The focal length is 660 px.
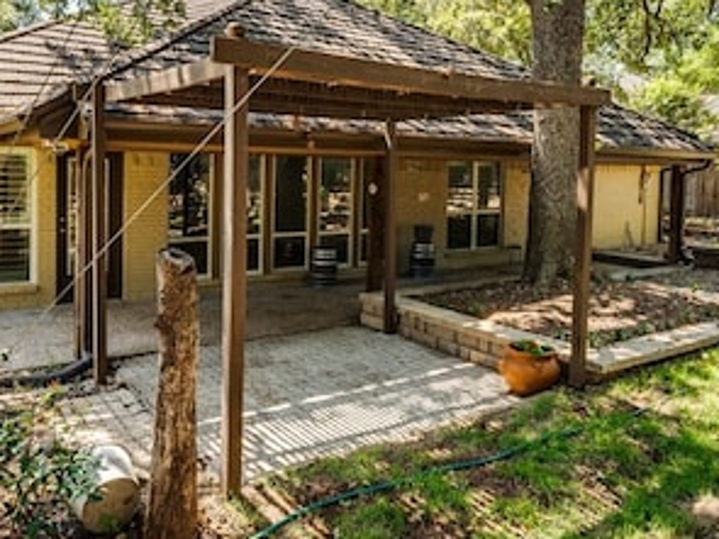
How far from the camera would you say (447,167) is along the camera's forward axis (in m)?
13.0

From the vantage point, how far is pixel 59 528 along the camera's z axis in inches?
153

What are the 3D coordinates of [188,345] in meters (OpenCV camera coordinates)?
(-0.96, 0.40, 3.69)

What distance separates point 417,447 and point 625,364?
2.80 meters

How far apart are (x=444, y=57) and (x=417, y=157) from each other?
7.73 feet

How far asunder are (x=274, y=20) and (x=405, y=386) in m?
4.87

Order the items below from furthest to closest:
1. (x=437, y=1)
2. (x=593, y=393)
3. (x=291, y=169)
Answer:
1. (x=437, y=1)
2. (x=291, y=169)
3. (x=593, y=393)

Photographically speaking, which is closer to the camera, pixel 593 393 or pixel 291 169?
pixel 593 393

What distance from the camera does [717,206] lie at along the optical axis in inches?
829

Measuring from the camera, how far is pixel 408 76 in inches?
184

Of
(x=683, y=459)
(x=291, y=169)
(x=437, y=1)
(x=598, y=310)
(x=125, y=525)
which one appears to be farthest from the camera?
(x=437, y=1)

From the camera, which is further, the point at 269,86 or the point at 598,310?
the point at 598,310

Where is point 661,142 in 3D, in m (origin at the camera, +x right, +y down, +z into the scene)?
(5.98, -2.61, 13.46)

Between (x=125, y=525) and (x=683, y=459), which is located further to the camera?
(x=683, y=459)

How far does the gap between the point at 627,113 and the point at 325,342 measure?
34.6ft

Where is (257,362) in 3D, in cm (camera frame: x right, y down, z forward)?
(-109, 93, 698)

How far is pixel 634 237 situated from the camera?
1674cm

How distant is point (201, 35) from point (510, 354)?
4239 millimetres

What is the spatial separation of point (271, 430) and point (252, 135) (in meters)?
4.70

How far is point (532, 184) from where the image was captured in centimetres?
1003

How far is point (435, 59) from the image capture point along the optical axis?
31.3 ft

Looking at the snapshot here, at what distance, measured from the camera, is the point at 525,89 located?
5.63 meters

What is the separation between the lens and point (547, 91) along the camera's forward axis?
580 centimetres
